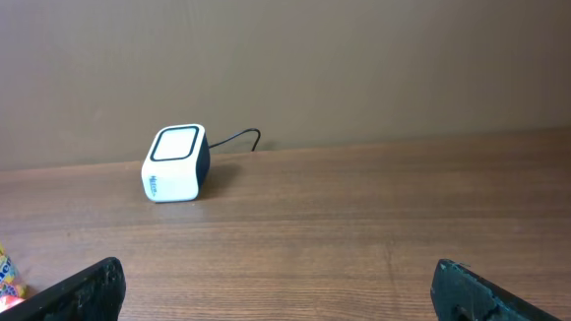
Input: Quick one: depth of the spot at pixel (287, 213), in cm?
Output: 44.4
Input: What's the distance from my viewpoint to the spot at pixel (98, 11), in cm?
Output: 56.6
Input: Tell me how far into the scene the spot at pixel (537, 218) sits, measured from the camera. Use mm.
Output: 379
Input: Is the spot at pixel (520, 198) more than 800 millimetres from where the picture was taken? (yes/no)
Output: No.
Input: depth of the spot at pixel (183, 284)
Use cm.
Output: 34.6
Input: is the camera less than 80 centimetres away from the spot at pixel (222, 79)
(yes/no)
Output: Yes.
